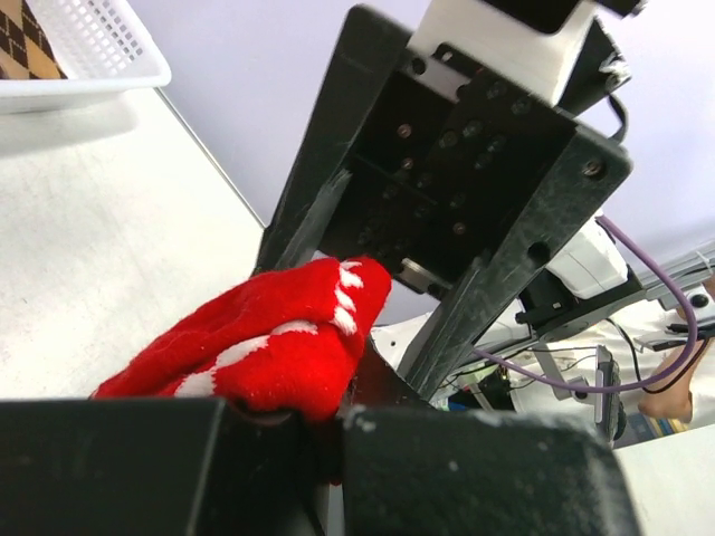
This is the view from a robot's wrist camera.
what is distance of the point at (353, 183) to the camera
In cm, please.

16.6

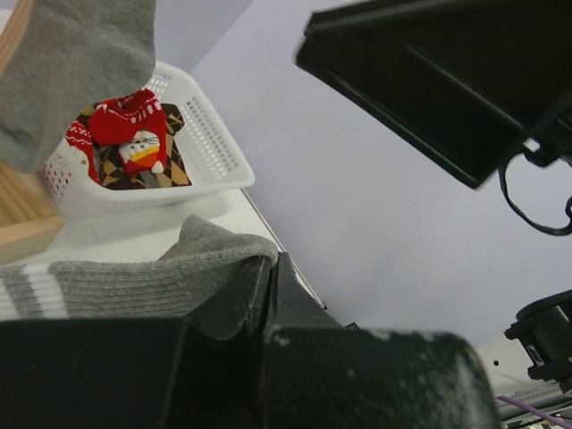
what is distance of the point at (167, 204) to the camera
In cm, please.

58.0

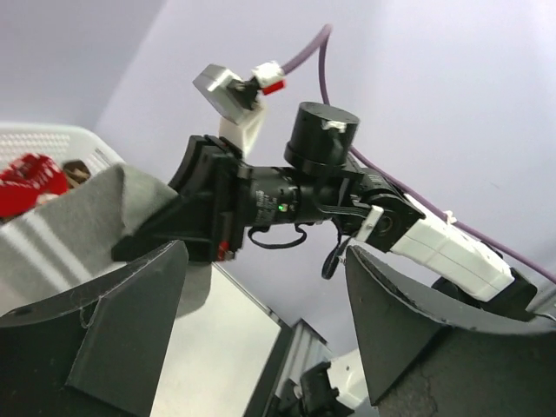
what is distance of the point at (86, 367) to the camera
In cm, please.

7.4

